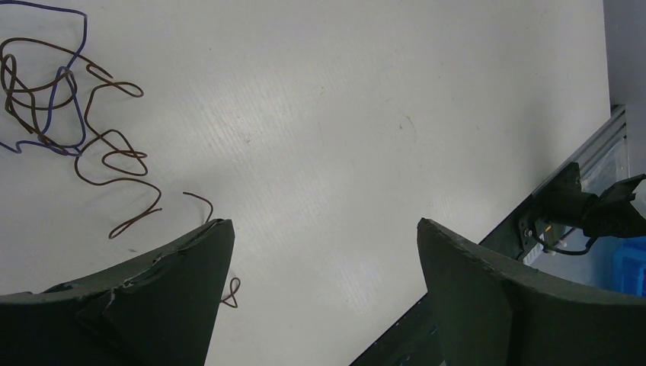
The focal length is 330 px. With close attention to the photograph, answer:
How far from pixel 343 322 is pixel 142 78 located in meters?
0.325

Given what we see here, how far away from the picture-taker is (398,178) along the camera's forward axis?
1.307 ft

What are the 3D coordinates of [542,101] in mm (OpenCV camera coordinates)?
(343, -136, 522)

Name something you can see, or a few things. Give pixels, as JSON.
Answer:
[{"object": "tangled wires", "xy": [82, 122]}]

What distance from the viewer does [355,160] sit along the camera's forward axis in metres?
0.363

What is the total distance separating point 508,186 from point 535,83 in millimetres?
163

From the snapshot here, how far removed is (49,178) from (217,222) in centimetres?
18.7

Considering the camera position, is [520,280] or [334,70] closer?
[520,280]

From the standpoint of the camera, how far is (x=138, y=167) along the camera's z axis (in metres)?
0.262

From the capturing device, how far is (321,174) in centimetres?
34.5

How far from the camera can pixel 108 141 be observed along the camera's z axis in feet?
0.816

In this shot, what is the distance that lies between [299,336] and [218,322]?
0.095m

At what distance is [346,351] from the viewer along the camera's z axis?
40.3 cm

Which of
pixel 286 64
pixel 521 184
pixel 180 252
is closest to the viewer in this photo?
pixel 180 252

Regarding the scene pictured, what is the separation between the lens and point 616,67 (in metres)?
0.636

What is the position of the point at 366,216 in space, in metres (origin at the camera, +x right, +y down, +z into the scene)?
(0.045, 0.034, 0.384)

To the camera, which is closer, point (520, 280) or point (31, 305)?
point (31, 305)

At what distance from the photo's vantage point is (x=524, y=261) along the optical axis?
0.576 m
